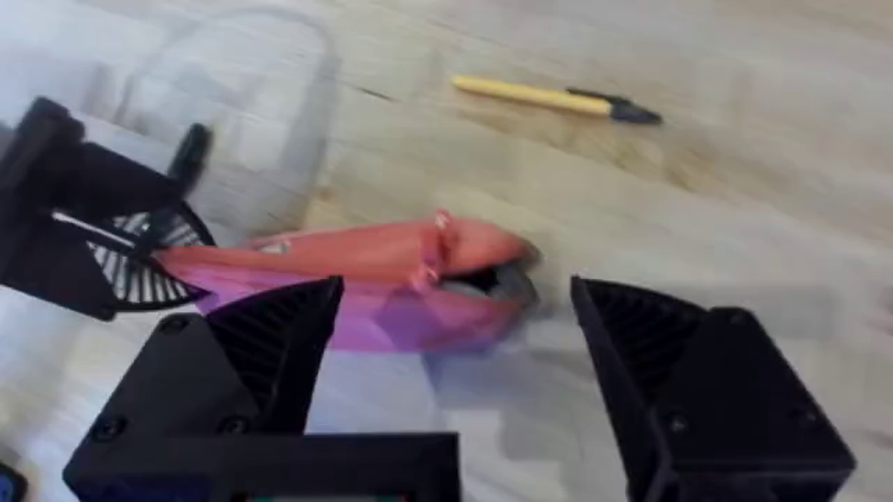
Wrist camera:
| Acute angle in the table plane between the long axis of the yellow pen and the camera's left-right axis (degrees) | 16 |
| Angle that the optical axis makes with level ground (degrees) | 77 |
